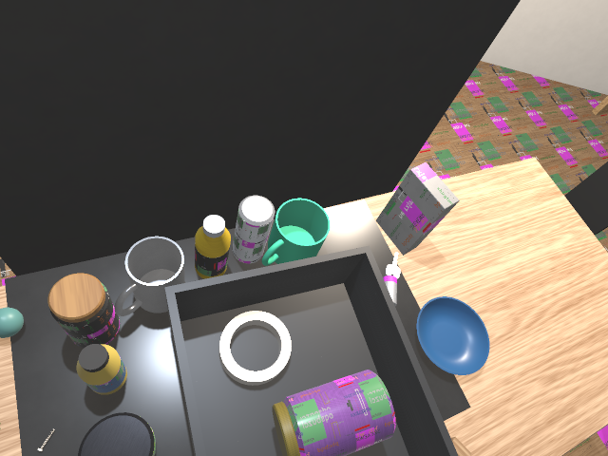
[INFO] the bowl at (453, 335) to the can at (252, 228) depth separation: 11.1 cm
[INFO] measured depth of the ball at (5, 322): 57.5 cm
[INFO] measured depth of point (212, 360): 63.7 cm
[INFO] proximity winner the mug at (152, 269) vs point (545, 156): The mug at (152, 269)
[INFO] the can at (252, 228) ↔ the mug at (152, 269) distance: 18.2 cm
